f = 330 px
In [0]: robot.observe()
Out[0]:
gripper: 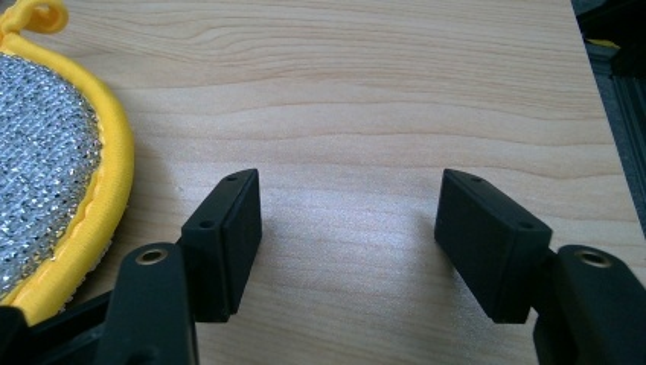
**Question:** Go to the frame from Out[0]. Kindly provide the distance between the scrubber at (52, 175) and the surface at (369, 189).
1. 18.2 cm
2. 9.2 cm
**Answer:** 2

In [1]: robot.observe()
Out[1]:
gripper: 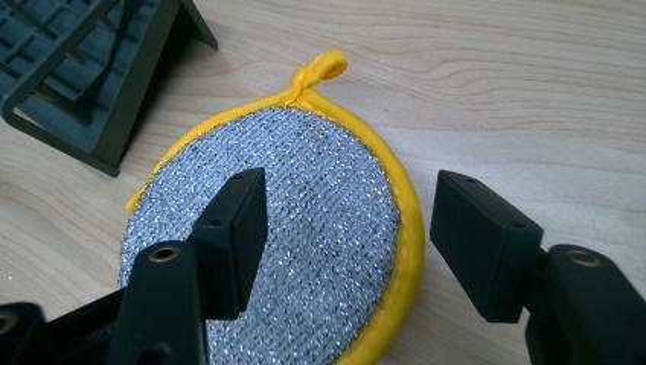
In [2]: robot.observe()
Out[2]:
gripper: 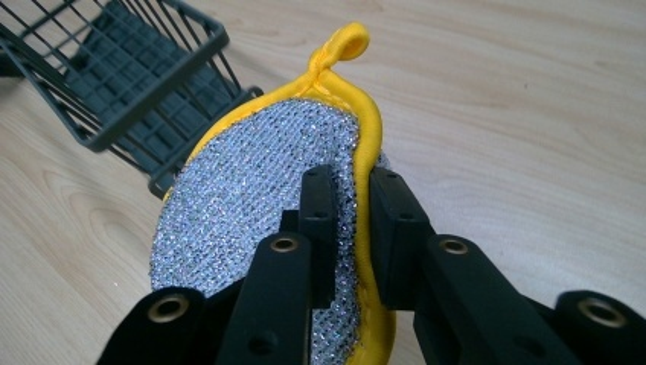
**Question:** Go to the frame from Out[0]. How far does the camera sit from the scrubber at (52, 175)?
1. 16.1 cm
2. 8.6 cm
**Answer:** 2

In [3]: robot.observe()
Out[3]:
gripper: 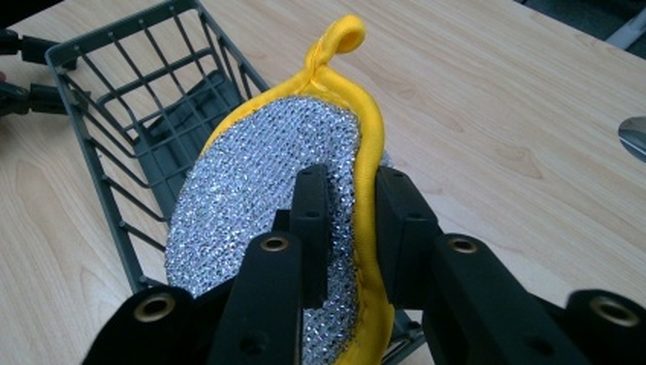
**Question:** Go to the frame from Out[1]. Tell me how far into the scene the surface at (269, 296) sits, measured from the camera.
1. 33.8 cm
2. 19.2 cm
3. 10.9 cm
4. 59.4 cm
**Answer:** 3

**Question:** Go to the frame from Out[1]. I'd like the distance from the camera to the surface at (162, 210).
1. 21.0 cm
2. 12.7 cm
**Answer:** 2

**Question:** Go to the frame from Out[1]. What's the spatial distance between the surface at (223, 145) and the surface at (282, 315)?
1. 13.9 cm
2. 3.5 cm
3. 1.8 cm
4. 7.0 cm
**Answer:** 4

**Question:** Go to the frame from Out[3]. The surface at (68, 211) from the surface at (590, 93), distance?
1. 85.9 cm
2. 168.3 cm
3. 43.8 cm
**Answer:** 3

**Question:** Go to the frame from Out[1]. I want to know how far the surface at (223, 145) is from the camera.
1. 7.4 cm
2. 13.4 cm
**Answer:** 2

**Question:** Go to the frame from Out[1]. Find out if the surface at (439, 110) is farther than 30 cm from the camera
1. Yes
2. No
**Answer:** 2

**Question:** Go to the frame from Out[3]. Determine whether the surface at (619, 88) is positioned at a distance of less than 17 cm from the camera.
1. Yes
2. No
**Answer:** 2

